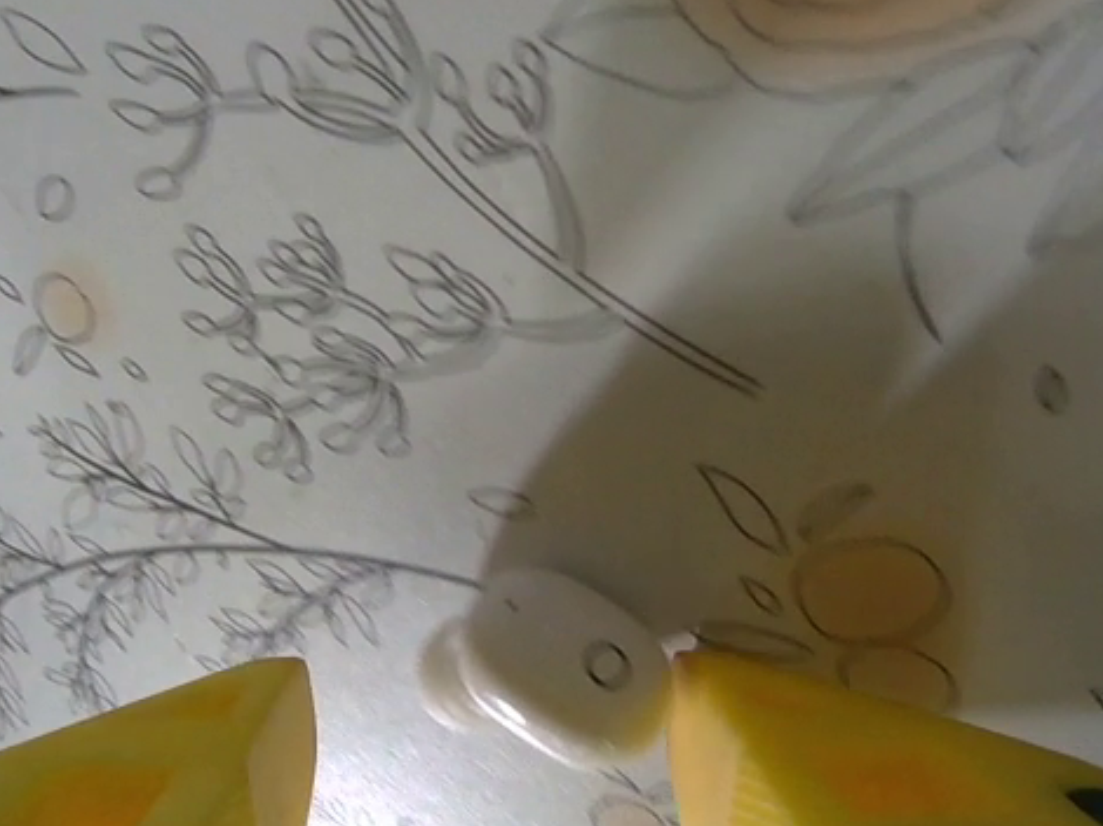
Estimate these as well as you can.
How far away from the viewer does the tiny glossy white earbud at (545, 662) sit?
8.6 centimeters
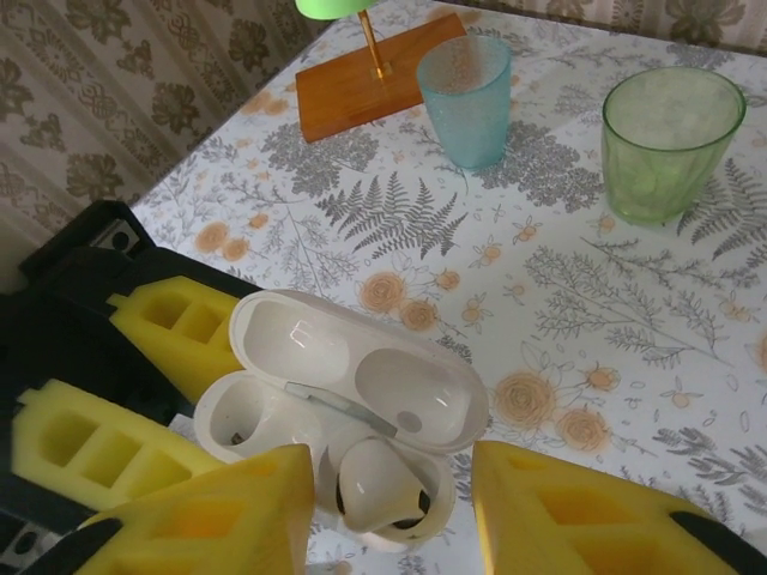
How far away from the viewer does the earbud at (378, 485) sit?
9.1 centimeters
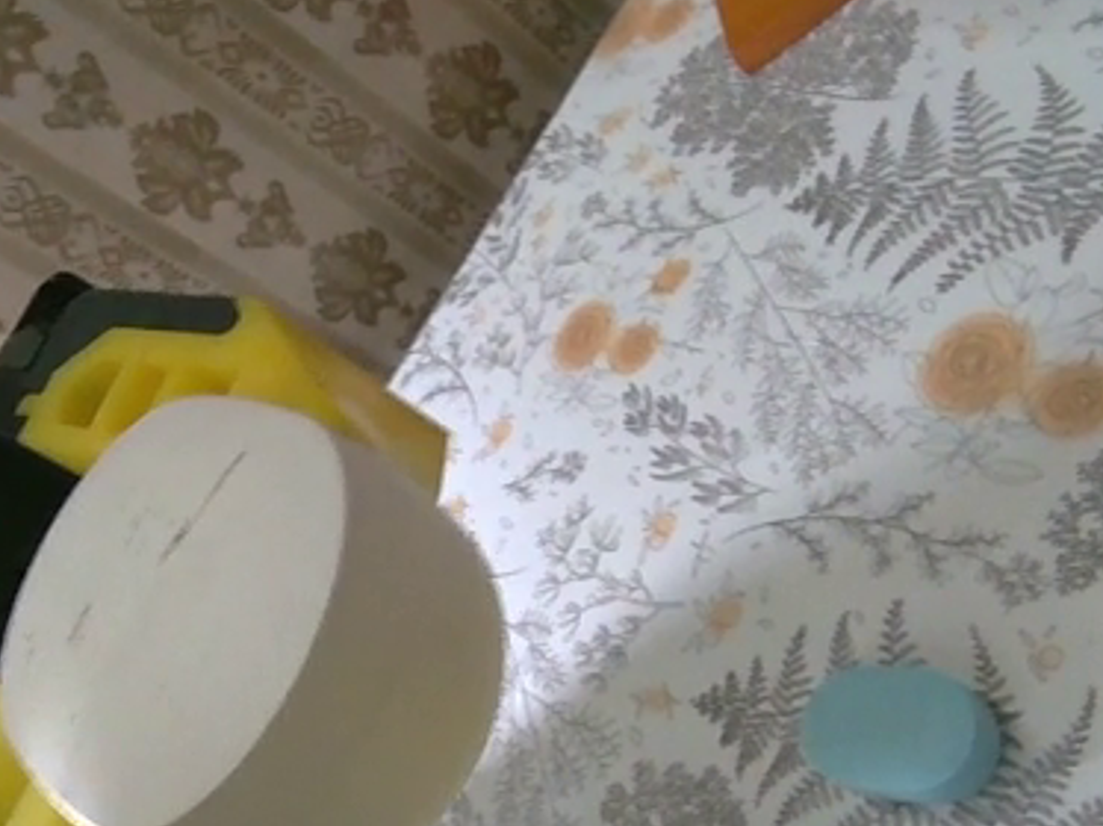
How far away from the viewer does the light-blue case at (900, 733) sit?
35.8 centimeters
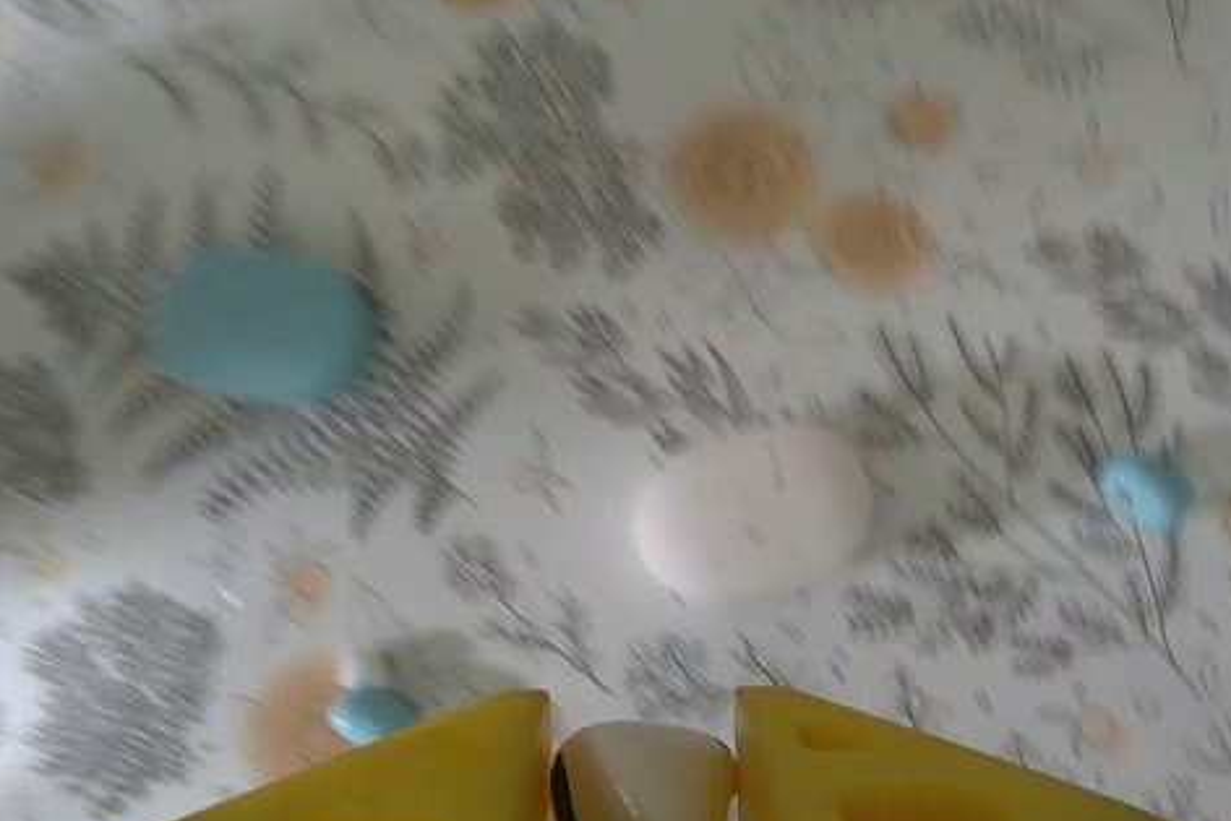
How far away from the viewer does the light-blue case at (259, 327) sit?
27.4 centimeters
